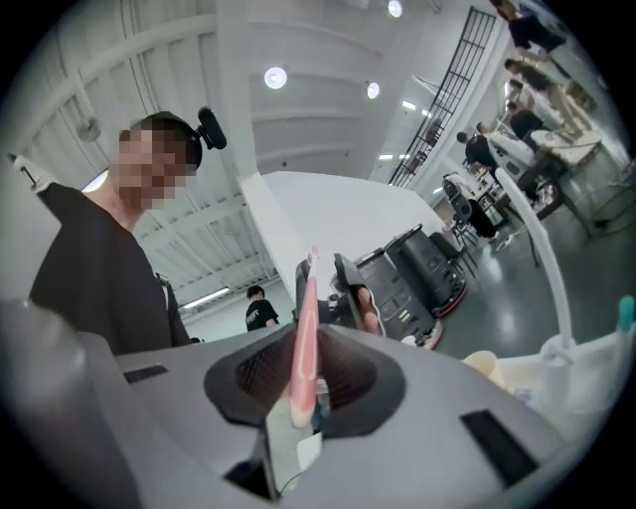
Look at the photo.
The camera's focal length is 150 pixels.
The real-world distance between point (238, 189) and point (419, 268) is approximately 2.39 metres.
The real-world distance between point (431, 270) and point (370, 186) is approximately 2.45 metres.
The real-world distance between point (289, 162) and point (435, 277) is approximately 5.96 metres.
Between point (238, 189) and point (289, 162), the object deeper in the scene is point (289, 162).
